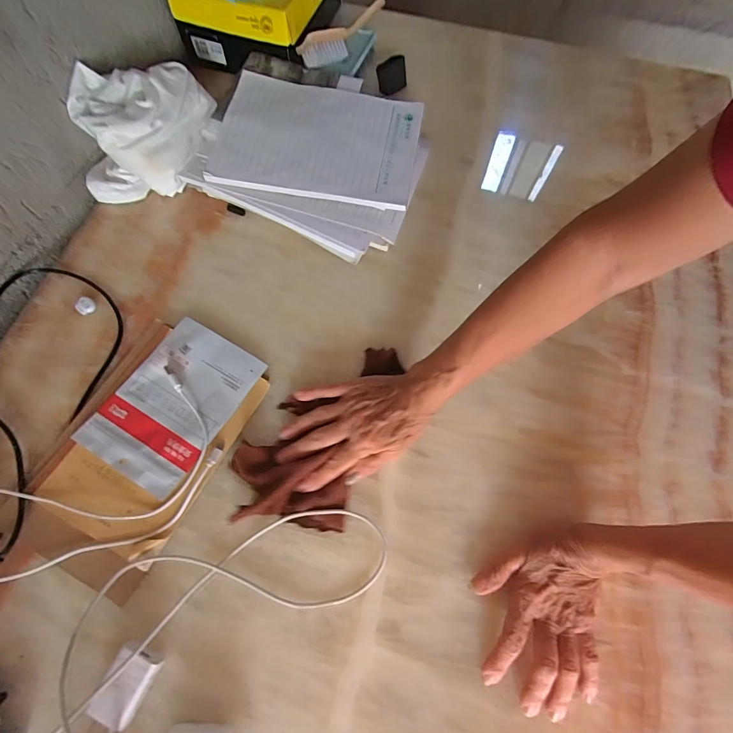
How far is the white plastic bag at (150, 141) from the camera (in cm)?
51.1
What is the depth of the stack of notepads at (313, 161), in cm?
53.8
